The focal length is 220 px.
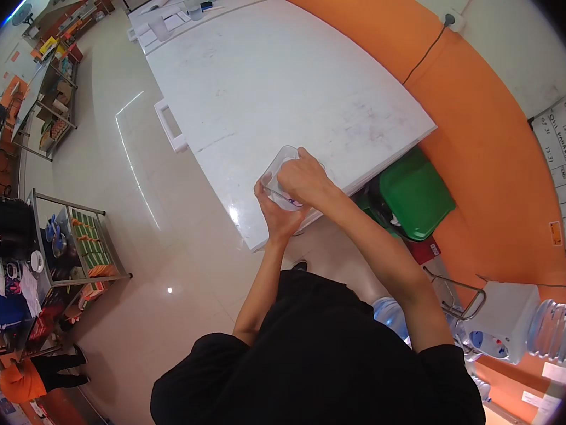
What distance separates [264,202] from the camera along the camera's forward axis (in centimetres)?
44.1

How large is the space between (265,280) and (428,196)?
955 millimetres

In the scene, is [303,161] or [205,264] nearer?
[303,161]

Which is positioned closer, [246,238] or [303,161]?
[303,161]

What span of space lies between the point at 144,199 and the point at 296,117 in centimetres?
143.1

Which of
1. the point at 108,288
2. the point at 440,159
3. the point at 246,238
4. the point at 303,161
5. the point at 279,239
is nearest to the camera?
the point at 303,161

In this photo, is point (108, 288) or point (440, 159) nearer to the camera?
point (440, 159)

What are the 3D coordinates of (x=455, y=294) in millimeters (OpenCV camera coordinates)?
(1352, 618, 1217)

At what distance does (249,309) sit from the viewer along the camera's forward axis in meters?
0.422

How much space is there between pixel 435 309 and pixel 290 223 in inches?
12.86

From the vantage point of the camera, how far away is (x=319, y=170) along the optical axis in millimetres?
378

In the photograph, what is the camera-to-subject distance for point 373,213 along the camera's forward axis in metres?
1.087

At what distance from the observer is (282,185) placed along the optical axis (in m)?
0.396

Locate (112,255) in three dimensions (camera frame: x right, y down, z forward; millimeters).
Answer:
(-1393, 338, 1359)

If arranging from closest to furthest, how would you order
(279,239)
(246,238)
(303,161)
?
(303,161), (279,239), (246,238)

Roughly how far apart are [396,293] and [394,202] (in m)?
0.727

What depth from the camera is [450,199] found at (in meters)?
0.929

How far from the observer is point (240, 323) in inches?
15.89

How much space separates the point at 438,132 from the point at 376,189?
0.414 m

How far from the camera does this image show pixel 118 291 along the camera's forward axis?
52.45 inches

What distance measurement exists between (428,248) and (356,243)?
4.366 ft

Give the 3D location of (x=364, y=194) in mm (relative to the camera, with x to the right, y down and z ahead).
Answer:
(419, -93, 1068)

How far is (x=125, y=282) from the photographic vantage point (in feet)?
4.527
